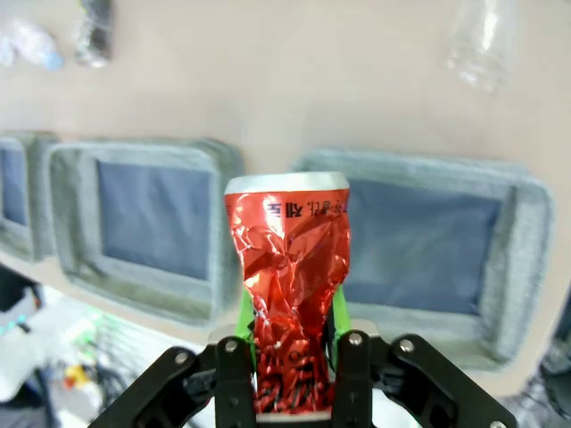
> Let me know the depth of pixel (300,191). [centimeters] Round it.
11
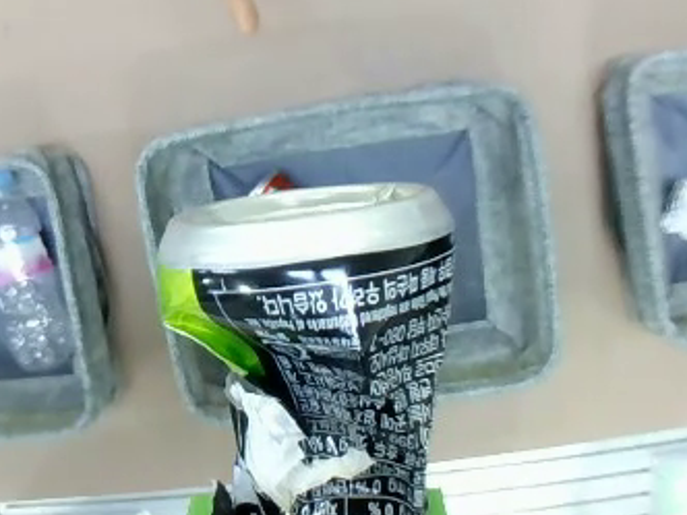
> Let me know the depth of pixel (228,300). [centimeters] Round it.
12
